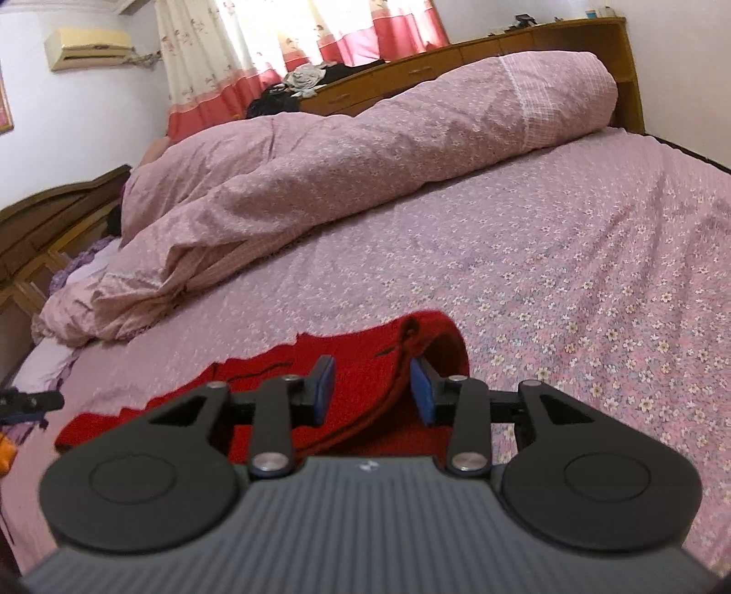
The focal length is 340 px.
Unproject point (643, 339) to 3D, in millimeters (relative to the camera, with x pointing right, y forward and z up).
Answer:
(220, 206, -46)

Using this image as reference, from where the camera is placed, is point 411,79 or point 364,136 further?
point 411,79

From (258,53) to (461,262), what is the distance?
8.801ft

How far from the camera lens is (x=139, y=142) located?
1.910 m

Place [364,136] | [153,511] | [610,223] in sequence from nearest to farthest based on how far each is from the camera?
[153,511] → [610,223] → [364,136]

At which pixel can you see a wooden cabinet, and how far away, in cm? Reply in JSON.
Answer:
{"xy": [411, 73], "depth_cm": 194.0}

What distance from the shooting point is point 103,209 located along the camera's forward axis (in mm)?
1453

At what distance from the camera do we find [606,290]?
26.2 centimetres

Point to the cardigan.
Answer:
[357,361]

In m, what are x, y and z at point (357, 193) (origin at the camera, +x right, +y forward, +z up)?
(-0.024, 0.603, 0.160)

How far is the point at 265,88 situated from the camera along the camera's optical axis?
7.389 feet

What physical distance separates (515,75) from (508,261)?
0.516m

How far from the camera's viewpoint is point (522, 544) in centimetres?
3.5

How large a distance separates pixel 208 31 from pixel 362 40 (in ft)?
4.030

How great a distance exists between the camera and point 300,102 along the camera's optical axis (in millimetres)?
2007

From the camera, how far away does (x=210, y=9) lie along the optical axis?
5.923ft

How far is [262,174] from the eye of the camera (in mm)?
600

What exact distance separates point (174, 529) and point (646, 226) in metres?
0.434

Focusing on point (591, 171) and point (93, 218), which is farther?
point (93, 218)
